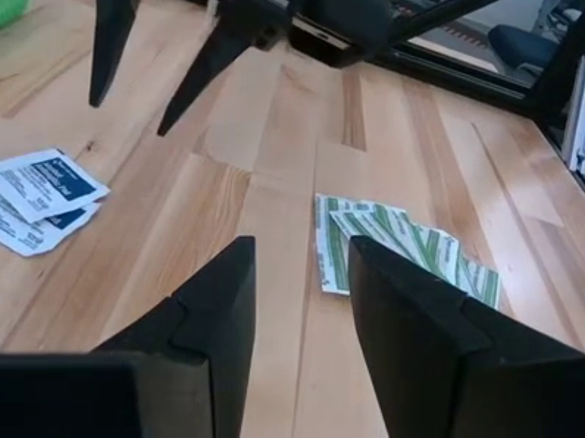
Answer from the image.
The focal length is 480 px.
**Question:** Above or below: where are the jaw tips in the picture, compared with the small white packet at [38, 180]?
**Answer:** Below

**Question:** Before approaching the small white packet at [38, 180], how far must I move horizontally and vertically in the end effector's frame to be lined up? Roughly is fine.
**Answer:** 0.13 m to the left / 0.03 m down

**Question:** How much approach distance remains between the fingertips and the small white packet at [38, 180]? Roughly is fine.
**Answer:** Approximately 0.15 m

